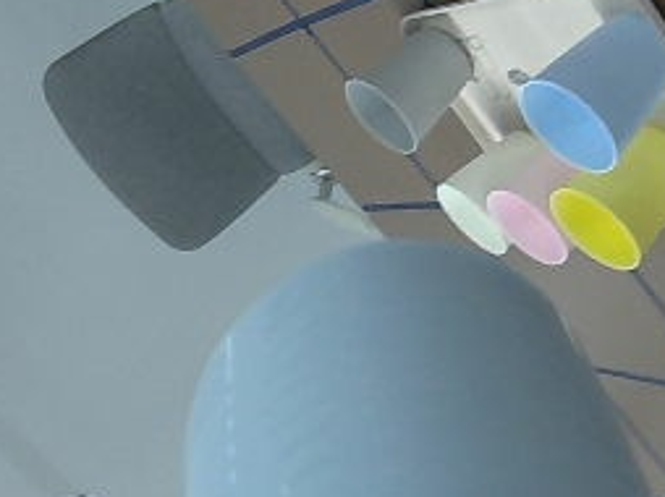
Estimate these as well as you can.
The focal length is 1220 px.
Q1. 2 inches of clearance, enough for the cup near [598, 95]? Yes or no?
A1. no

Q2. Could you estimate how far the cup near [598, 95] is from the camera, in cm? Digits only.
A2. 74.3

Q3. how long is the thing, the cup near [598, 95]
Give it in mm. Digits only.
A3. 102

